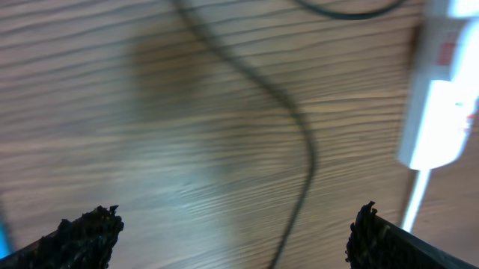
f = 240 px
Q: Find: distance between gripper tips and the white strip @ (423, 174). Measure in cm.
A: 31cm
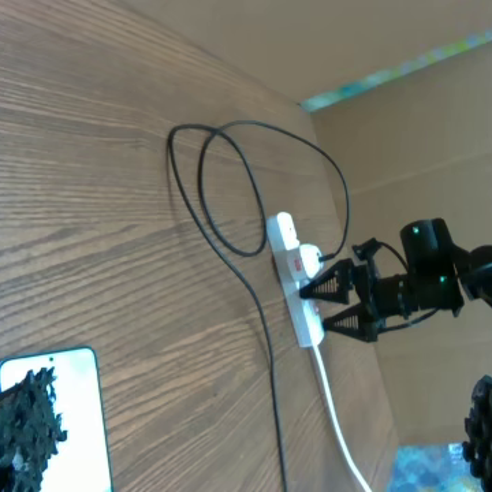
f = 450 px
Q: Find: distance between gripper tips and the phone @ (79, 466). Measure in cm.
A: 26cm
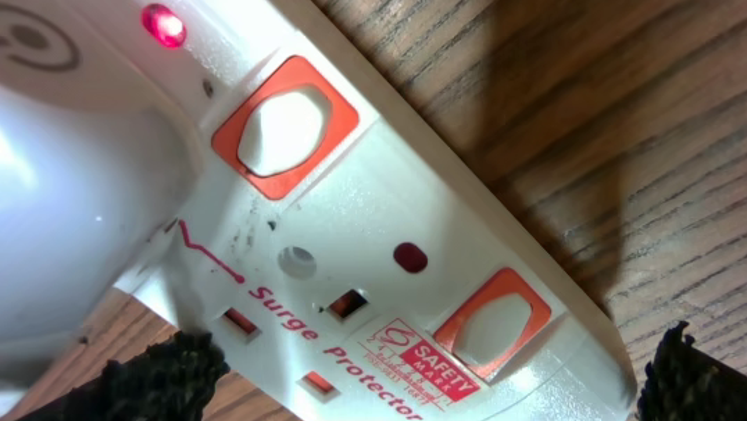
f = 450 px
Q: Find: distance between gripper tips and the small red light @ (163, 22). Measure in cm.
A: 8cm
